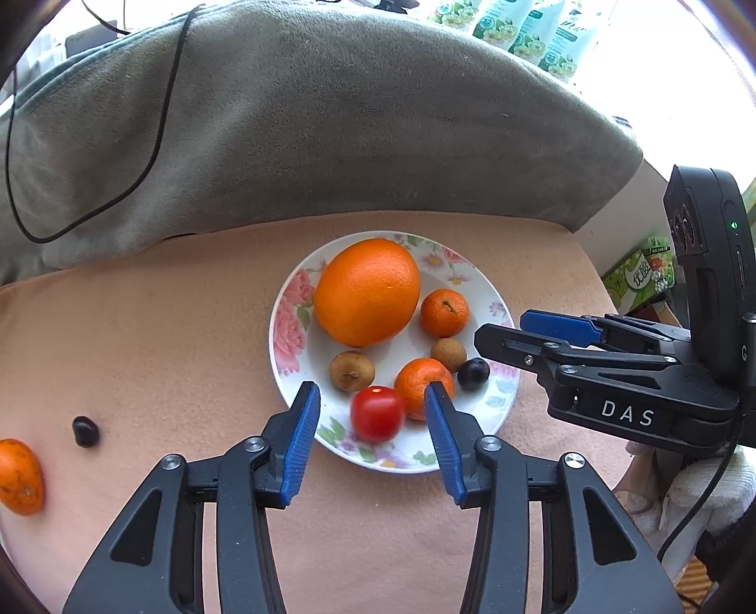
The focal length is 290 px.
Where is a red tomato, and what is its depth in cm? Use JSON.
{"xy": [377, 413], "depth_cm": 15.8}
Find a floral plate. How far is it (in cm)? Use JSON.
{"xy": [291, 350], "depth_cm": 17.8}
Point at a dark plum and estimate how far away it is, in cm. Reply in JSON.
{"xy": [474, 373], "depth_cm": 18.6}
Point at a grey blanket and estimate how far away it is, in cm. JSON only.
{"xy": [307, 123], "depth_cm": 14.8}
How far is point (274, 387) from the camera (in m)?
0.186
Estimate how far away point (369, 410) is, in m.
0.158
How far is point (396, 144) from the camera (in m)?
0.186
